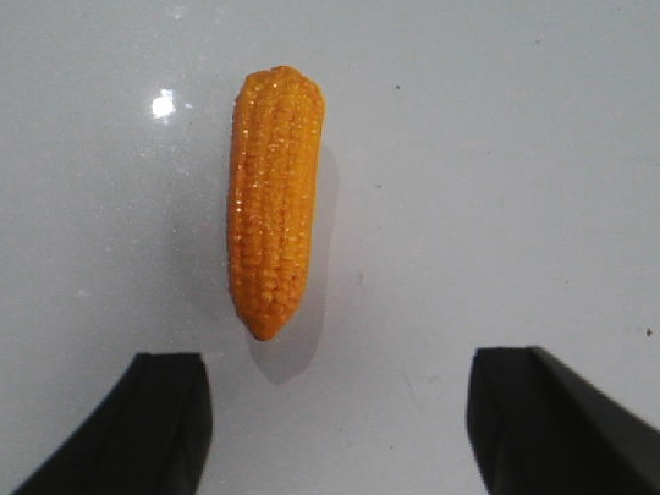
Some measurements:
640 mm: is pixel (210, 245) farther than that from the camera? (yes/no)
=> No
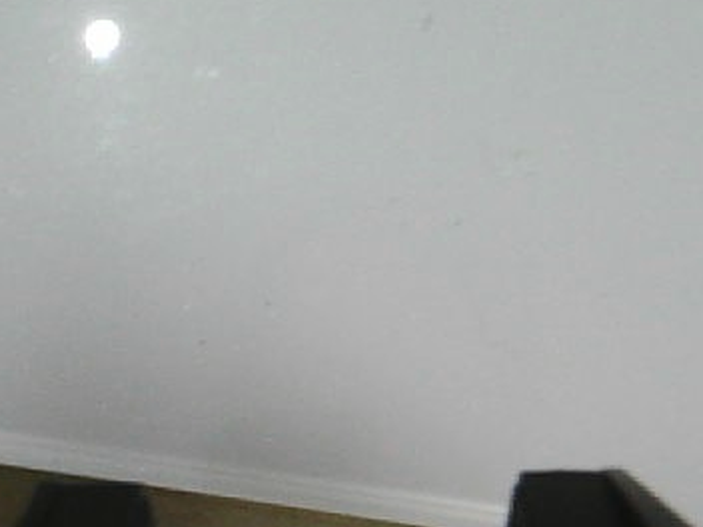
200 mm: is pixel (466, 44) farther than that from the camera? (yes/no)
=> Yes
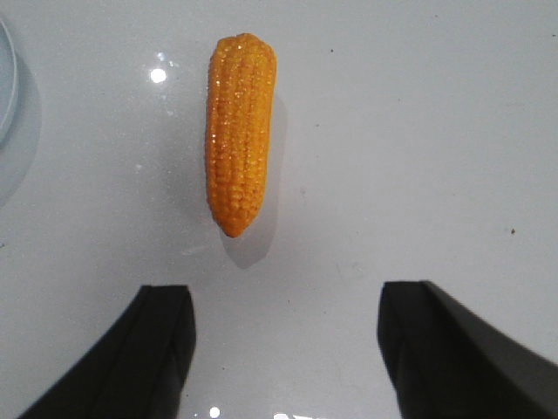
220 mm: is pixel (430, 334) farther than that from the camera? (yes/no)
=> No
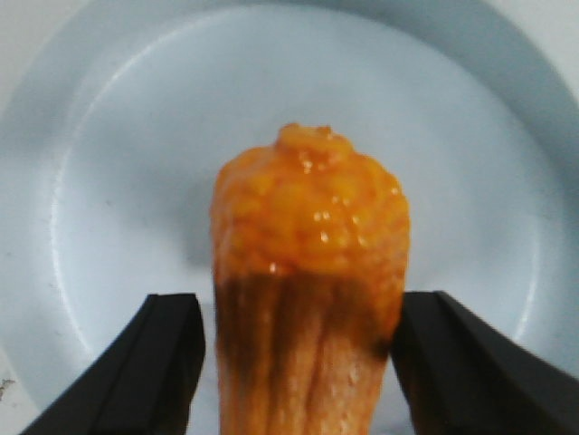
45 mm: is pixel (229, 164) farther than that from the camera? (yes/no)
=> Yes
